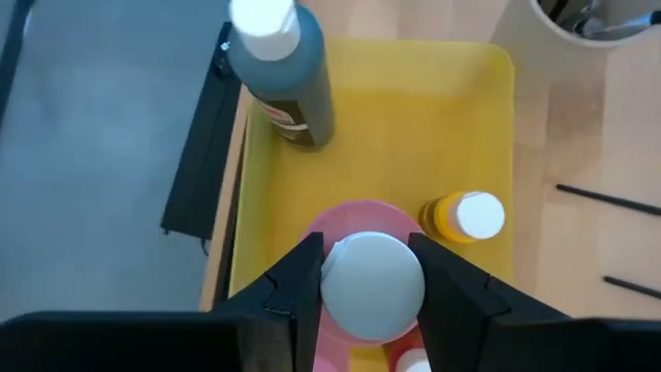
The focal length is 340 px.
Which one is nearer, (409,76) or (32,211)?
(409,76)

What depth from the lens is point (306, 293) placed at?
7.2 cm

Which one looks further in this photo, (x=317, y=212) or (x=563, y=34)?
(x=317, y=212)

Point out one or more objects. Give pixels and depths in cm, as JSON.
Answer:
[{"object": "grey bottle", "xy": [281, 67], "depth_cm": 16.2}, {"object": "small yellow bottle", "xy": [466, 218], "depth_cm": 18.7}]

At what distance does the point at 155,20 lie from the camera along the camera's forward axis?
1.267 metres

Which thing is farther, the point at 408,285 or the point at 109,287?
the point at 109,287

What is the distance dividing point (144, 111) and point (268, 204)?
45.90 inches

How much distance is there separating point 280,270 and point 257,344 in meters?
0.033

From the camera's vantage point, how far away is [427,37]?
12.12 inches

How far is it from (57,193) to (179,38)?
715 mm

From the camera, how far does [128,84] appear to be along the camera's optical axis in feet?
4.048

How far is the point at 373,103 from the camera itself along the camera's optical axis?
302 millimetres

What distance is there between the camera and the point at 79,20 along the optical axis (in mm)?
1279

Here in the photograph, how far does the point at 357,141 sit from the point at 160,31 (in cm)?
130.3

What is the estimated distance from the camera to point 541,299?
10.77 inches

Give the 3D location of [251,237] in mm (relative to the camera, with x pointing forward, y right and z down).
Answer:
(250, -61, 36)

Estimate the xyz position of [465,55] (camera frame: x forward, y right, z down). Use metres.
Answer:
(0.242, 0.096, -0.098)

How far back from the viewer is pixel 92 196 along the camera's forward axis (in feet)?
3.855
